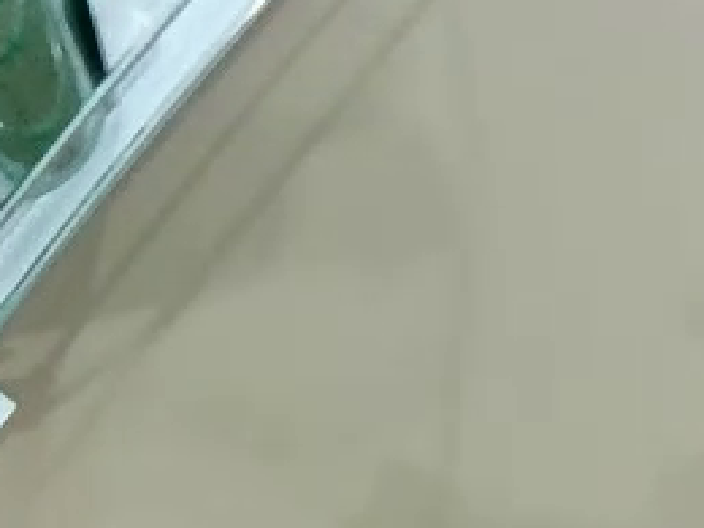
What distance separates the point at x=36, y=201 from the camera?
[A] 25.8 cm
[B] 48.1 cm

[A]

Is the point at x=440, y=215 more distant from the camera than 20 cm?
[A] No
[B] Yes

[B]

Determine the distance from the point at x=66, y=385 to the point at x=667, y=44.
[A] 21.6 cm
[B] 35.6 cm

[A]

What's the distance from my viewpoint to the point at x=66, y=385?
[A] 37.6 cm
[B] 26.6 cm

[B]

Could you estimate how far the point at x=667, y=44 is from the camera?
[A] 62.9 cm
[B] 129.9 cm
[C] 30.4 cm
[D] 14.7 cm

[C]

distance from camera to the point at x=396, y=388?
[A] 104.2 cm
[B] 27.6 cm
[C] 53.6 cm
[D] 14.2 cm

[B]

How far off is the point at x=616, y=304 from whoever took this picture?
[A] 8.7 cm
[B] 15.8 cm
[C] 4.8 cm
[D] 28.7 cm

[D]

